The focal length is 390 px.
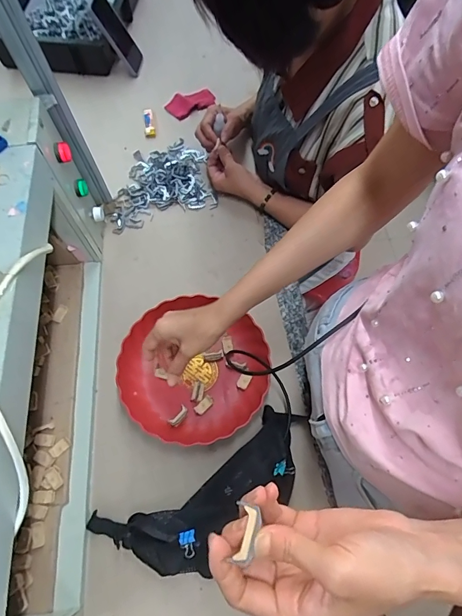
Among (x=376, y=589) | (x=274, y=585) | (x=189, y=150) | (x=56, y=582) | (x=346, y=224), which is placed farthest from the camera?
(x=189, y=150)

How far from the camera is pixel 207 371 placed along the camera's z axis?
0.669 meters

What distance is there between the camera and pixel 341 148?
23.37 inches

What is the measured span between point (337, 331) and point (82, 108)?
88.4 cm

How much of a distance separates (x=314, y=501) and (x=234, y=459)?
14.0 cm

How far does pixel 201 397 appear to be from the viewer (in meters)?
0.648

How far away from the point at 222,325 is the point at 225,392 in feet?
0.748

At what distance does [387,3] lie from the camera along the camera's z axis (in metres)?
0.551

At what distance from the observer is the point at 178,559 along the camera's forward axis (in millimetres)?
523

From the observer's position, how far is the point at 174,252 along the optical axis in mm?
783

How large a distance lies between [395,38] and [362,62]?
0.331 meters

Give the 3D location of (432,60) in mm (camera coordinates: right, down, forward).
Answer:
(130, -159, 251)

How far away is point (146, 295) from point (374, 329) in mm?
497

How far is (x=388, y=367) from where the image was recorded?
1.137ft

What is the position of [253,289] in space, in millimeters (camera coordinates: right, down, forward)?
(26, -22, 457)

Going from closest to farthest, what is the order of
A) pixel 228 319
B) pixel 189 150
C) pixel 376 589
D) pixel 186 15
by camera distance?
pixel 376 589 < pixel 228 319 < pixel 189 150 < pixel 186 15

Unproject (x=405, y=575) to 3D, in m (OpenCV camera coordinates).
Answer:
(0.096, 0.147, 0.211)

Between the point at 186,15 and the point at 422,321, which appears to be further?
the point at 186,15

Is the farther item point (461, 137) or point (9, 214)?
point (9, 214)

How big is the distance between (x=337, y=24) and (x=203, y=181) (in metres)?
0.373

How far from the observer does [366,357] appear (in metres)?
0.365

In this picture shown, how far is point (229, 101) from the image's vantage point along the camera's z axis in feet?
3.586

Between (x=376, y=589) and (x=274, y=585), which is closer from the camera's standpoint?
(x=376, y=589)
